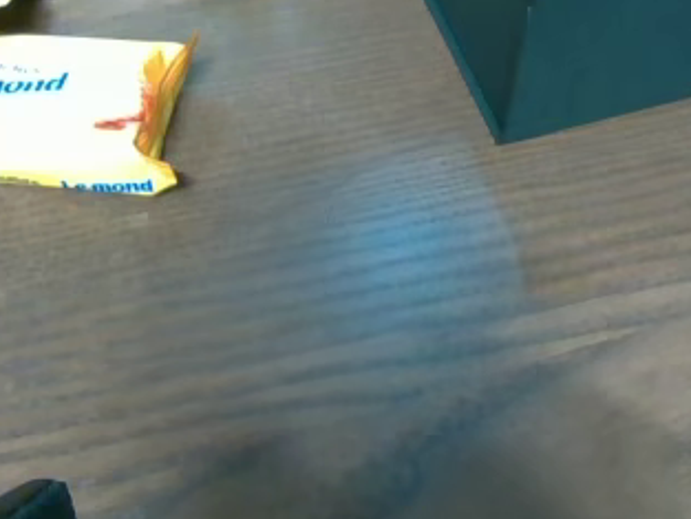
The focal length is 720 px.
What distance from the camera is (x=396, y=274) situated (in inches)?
8.52

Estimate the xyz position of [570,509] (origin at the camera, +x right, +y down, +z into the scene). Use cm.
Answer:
(5.7, 6.4, 17.8)

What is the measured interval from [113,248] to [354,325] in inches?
3.12

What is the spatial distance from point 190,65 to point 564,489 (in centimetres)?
19.2

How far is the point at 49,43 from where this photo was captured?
0.239 m

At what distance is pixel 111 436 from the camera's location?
19.6cm

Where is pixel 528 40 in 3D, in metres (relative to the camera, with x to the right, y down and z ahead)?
(0.052, -0.061, 0.199)

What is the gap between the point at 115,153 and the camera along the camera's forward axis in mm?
220

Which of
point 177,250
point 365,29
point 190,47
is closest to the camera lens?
point 177,250

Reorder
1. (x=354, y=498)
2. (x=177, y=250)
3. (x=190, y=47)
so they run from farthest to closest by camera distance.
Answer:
(x=190, y=47) → (x=177, y=250) → (x=354, y=498)

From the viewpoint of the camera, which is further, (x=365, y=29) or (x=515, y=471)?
(x=365, y=29)

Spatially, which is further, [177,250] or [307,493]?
[177,250]

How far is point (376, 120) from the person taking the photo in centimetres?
24.9

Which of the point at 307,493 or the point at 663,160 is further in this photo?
the point at 663,160

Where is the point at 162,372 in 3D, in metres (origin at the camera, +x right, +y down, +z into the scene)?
(-0.051, 0.032, 0.204)

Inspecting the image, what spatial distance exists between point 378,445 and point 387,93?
12.7 cm

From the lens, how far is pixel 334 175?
23.7cm

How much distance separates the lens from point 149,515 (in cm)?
18.4

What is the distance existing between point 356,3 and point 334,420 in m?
0.168

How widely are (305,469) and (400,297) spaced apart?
57mm

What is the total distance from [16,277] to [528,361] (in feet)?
0.506

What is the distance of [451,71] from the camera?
25.9 centimetres

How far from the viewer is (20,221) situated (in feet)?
0.767
